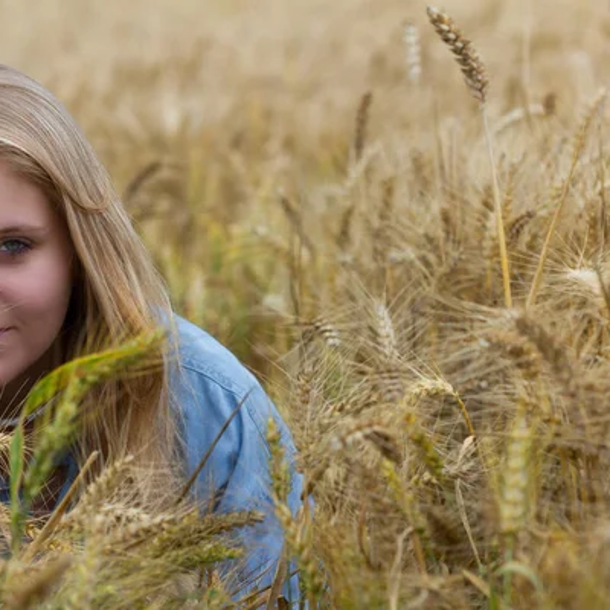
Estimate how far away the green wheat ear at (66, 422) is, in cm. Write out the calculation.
Opposite edges: (164, 331), (10, 529)
True size ≈ 14.0 cm
Size in pixels = sqrt((164 - 10)^2 + (529 - 331)^2) = 251 px
Focal length ≈ 3040 px
Depth = focal length * true size / size in pixels = 3040 * 14.0 / 251 = 169.6 cm
